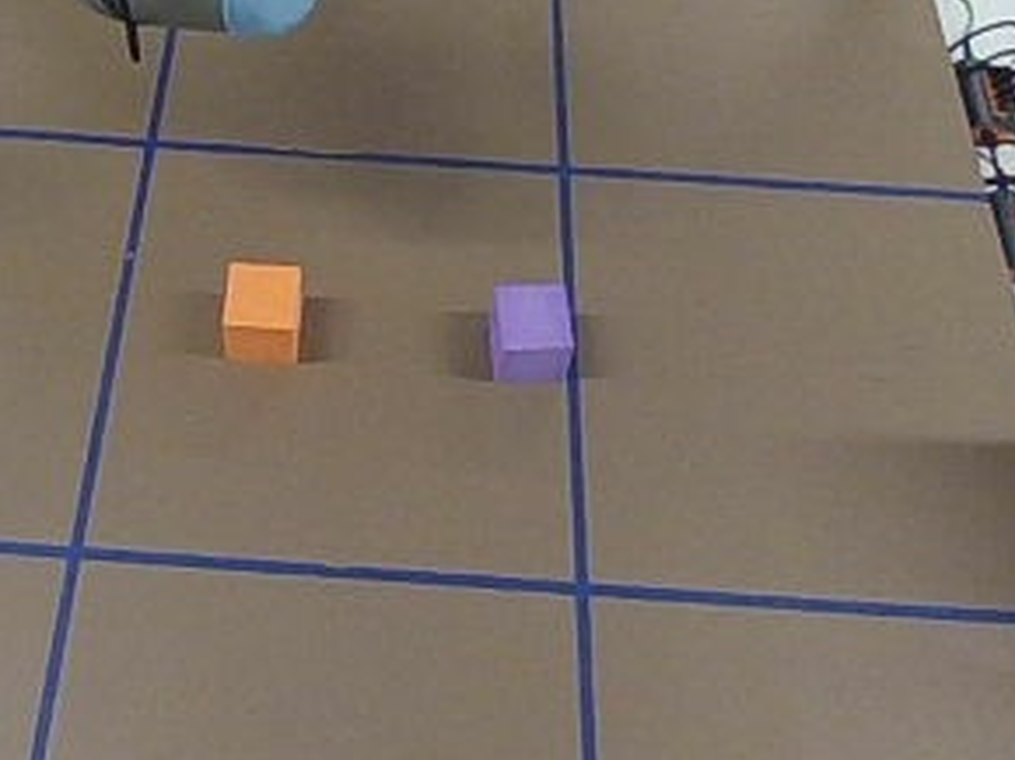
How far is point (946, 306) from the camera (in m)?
1.15
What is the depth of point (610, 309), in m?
1.15
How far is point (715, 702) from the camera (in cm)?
95.5
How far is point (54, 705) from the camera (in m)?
0.95
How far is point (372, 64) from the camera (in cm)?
130.5
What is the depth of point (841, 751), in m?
0.94
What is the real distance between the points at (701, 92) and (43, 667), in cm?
80.8
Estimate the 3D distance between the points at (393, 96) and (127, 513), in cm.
48.5
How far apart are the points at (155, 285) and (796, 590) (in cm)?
58.4
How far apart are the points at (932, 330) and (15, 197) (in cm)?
83.3
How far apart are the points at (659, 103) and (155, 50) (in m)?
0.51
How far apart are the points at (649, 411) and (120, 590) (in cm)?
45.7
